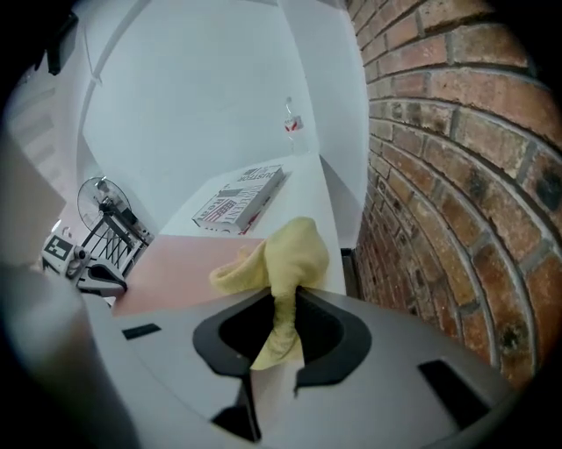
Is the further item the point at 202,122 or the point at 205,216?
the point at 202,122

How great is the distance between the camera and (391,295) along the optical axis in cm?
33.3

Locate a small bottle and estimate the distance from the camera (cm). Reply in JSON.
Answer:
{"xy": [289, 118], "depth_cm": 40.9}

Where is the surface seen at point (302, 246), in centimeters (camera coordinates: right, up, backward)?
(1.8, -2.1, -11.7)

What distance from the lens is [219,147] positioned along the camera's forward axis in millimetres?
628

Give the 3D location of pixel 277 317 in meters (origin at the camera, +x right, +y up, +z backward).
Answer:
(-0.005, -0.078, -0.096)

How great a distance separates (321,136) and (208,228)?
1.671 feet

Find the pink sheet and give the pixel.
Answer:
(176, 264)

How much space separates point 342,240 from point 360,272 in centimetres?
23.2

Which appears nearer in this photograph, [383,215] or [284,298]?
[284,298]

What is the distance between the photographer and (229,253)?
0.153 meters

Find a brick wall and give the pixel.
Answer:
[457,174]

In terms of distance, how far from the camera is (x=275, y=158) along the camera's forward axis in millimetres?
620

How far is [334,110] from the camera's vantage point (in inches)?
14.72

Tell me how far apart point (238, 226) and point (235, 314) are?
20.1 centimetres

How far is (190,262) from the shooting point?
15.9 cm

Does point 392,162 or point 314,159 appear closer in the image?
point 392,162

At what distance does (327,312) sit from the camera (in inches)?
2.54

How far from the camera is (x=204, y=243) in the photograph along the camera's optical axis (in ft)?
0.593

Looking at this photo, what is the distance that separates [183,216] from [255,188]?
0.334 m

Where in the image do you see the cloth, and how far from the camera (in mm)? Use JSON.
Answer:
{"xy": [282, 254], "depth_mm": 110}
